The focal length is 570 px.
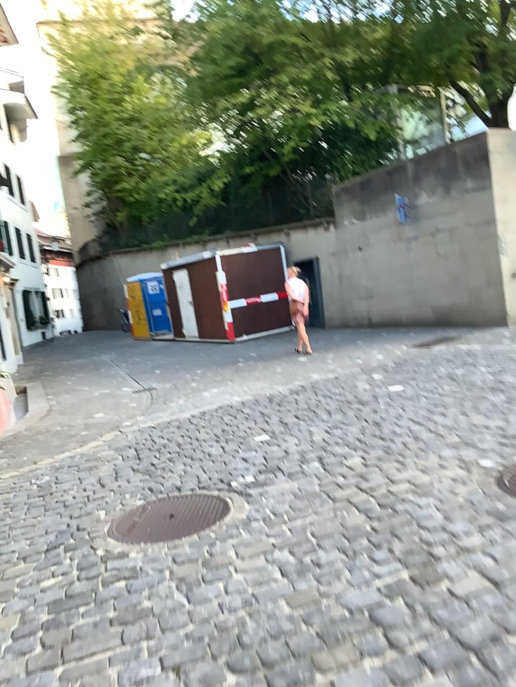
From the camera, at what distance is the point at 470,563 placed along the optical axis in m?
2.35

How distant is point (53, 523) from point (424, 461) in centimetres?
240

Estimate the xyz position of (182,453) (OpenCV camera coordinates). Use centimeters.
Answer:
(-62, 99, 476)

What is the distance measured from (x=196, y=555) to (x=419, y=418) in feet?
8.41

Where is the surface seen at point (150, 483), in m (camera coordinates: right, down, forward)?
(-0.77, 1.06, 4.09)

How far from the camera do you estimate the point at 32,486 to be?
14.7 ft

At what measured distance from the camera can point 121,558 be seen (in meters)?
2.90

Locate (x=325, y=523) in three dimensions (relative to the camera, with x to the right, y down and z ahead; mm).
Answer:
(356, 976, 2955)

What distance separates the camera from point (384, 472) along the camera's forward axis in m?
3.60

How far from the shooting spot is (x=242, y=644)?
6.70 feet

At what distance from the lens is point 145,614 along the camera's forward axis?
2.34m

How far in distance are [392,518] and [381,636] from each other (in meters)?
0.96

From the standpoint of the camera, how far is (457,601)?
6.92 ft

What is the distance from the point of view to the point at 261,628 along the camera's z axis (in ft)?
6.95

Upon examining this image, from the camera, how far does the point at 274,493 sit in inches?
138
